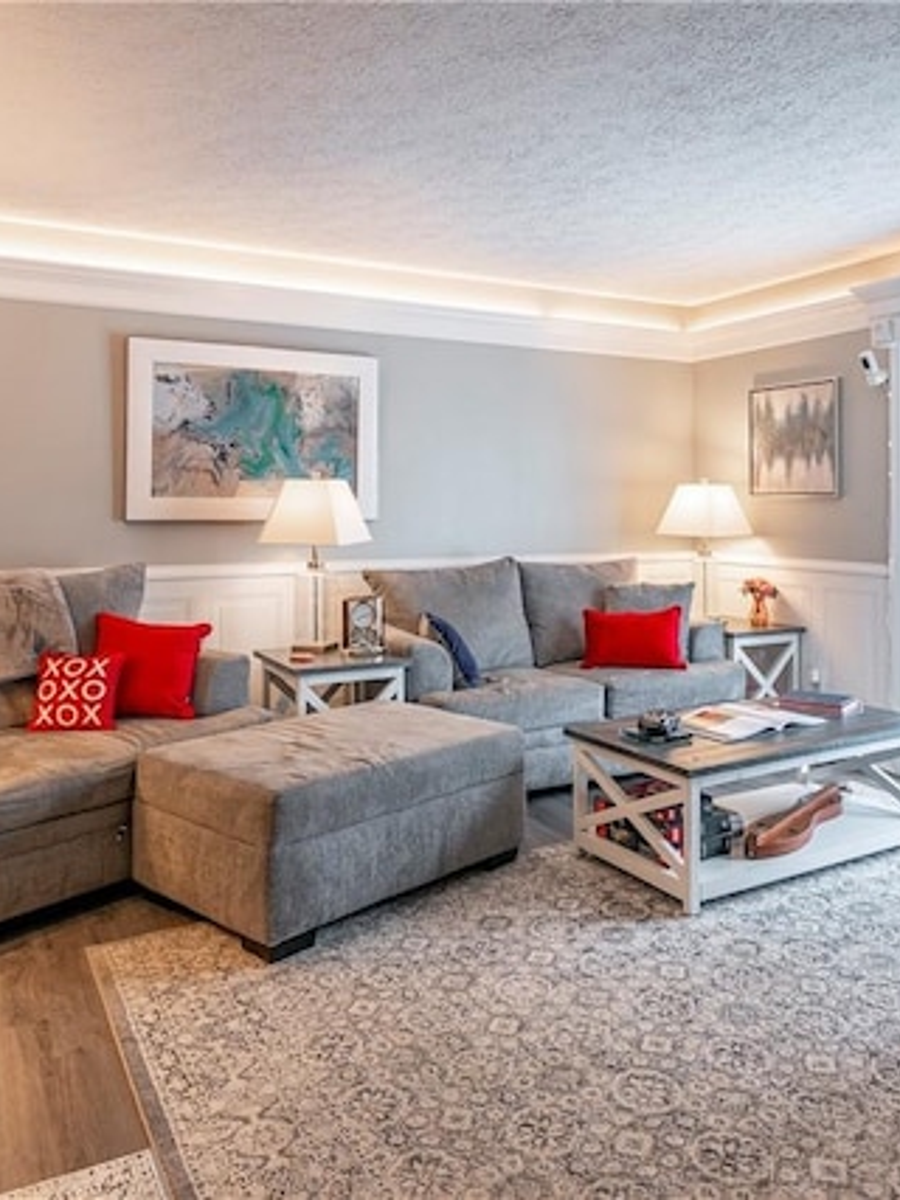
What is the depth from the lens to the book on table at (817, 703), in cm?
388.3
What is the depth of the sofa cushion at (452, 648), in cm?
463.3
